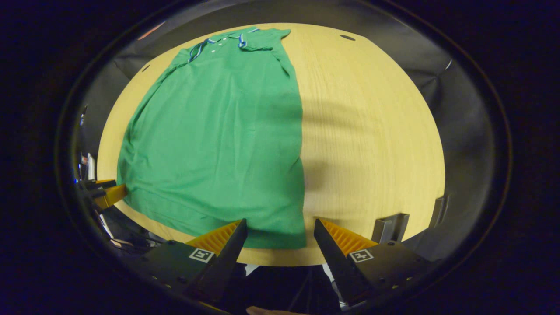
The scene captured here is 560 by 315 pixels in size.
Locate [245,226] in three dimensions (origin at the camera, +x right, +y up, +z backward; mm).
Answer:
(-37, -78, -129)

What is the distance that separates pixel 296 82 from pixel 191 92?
0.160 meters

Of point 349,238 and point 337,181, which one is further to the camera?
point 337,181

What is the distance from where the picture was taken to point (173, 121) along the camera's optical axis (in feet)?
0.488

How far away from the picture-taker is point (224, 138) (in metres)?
0.145

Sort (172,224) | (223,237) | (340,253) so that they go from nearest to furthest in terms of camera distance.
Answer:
1. (340,253)
2. (223,237)
3. (172,224)

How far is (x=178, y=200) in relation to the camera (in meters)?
0.133

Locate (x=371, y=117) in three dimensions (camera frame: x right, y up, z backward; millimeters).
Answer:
(126, 70, -156)

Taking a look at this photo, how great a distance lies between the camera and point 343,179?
14.0 centimetres

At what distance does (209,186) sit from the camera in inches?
5.45

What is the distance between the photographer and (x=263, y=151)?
143mm

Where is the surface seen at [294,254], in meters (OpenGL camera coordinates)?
(0.016, -0.125, -0.130)

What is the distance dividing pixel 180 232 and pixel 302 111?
9.57 inches

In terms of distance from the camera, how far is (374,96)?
16.5 cm

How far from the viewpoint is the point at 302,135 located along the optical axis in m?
0.149

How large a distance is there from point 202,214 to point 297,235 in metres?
0.111

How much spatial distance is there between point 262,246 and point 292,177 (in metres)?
0.100

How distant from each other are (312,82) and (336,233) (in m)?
0.211

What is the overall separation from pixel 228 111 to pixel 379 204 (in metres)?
0.227

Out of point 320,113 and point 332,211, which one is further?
point 320,113

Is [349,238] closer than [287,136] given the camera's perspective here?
Yes

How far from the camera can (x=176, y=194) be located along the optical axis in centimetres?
13.5

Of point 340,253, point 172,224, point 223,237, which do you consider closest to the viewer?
point 340,253
